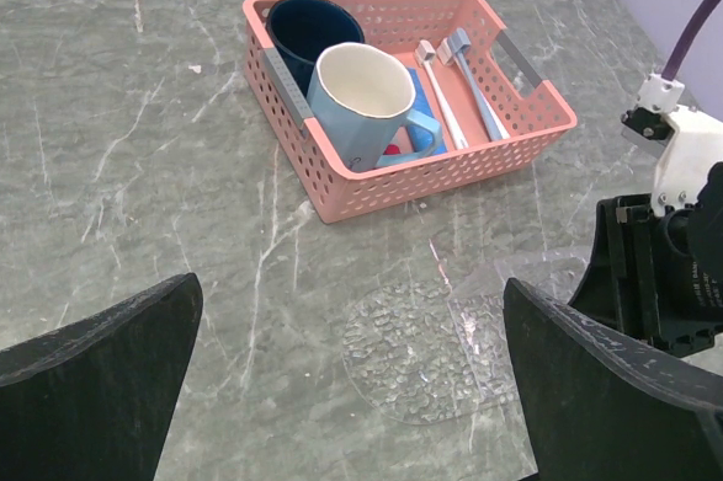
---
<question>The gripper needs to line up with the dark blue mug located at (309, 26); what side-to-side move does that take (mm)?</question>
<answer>57 mm left.</answer>
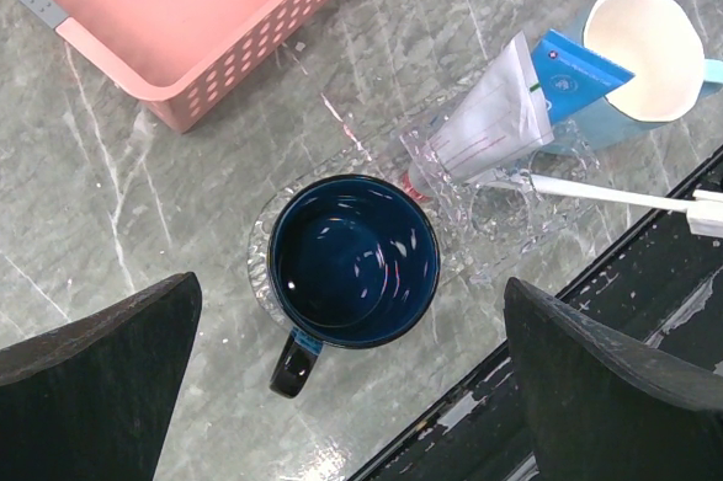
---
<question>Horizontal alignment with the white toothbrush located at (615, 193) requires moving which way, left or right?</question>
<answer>Right.</answer>
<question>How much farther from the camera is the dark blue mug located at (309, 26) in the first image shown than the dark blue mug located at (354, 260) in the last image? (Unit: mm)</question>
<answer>162 mm.</answer>
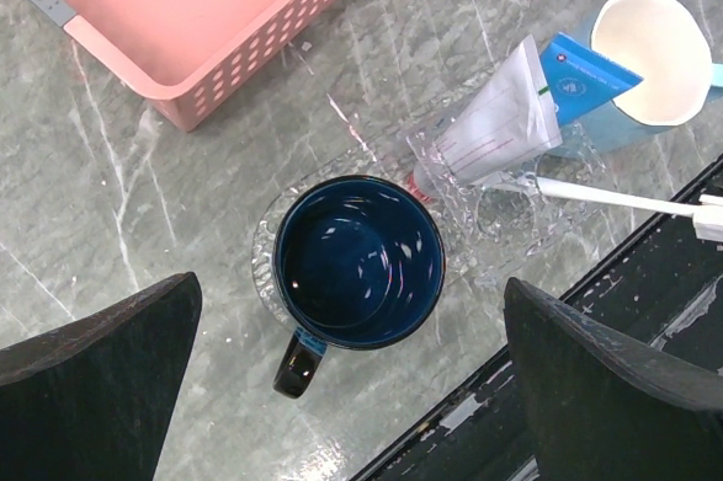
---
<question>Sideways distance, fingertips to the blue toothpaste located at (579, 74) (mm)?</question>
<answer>104 mm right.</answer>
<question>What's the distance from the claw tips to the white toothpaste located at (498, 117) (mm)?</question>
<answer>Roughly 138 mm.</answer>
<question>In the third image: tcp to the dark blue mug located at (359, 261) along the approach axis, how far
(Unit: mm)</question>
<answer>Roughly 121 mm.</answer>
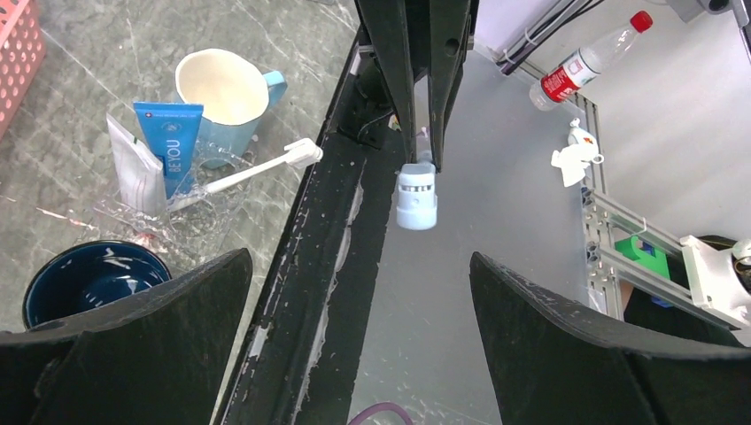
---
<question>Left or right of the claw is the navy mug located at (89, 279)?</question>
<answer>Left.</answer>
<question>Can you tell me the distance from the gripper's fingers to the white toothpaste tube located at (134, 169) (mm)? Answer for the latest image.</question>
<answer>Roughly 212 mm.</answer>
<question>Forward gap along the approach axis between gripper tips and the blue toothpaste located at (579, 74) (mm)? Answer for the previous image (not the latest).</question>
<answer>Roughly 136 mm.</answer>
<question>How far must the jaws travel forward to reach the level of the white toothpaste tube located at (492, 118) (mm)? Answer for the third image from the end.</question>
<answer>Roughly 116 mm.</answer>
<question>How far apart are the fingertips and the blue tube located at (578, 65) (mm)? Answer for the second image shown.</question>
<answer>Roughly 170 mm.</answer>
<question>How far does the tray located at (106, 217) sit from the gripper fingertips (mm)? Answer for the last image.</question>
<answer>Roughly 337 mm.</answer>
